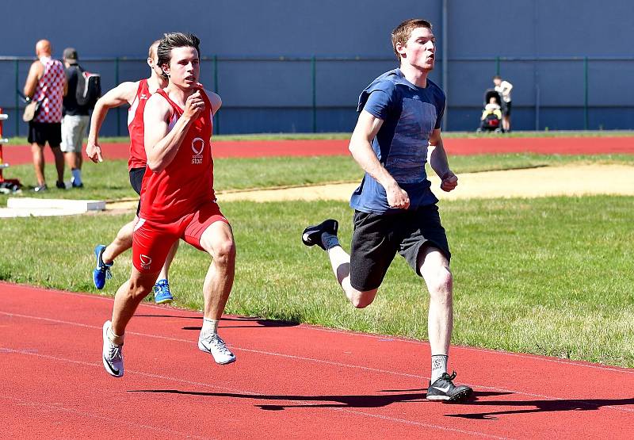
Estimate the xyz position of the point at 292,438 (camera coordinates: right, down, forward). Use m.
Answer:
(-0.12, 1.02, 11.46)

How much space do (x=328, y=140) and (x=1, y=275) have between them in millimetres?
53596

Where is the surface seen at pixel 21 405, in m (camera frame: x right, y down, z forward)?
(-1.54, 0.97, 12.72)

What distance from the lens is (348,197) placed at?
122ft

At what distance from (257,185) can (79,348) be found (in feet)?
83.9

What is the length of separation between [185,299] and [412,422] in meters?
8.32

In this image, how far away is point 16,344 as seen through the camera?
1652cm

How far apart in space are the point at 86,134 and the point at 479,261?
56786 millimetres

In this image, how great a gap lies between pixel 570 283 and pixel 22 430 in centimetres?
1039

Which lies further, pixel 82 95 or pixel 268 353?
pixel 82 95

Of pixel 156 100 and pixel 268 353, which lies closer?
pixel 156 100

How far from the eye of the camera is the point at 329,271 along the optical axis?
75.3 feet

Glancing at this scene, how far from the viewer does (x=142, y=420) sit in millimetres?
12086

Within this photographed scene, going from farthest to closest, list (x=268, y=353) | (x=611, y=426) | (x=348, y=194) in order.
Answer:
1. (x=348, y=194)
2. (x=268, y=353)
3. (x=611, y=426)

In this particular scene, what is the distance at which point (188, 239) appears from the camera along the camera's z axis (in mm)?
13469

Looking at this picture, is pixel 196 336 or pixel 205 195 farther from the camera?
pixel 196 336

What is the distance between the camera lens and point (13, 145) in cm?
6900

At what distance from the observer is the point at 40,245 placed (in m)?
26.6

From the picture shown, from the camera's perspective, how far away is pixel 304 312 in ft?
61.9

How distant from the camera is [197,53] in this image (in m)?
13.4

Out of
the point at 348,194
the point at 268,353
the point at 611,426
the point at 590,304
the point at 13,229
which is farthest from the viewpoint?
the point at 348,194

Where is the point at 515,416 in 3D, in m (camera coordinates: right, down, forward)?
(1.00, 0.99, 12.33)

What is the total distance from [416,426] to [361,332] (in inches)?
223
